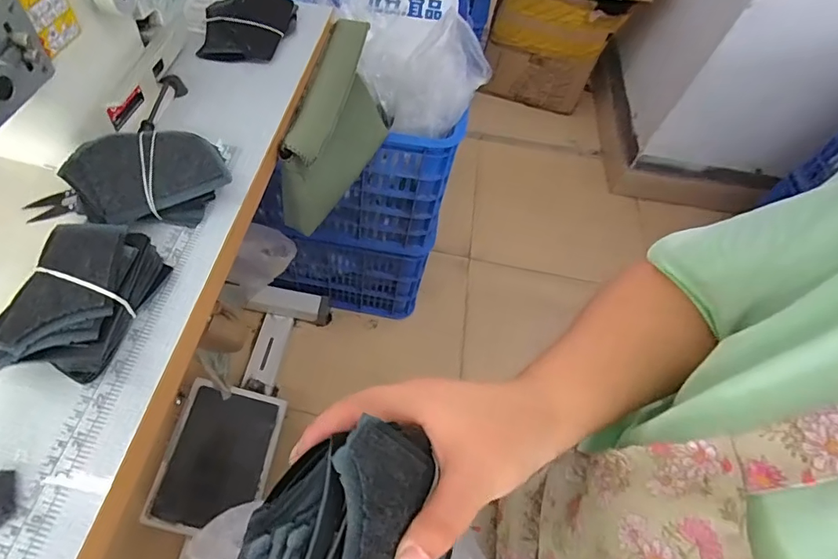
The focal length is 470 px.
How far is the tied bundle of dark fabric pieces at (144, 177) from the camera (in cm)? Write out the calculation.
Opposite edges: (67, 184), (223, 158)
True span ≈ 13.9 cm
Span in pixels = √((223 - 67)² + (184 - 158)²) = 158 px
Distance = focal length × true span / span in pixels = 470 × 13.9 / 158 = 41.3 cm
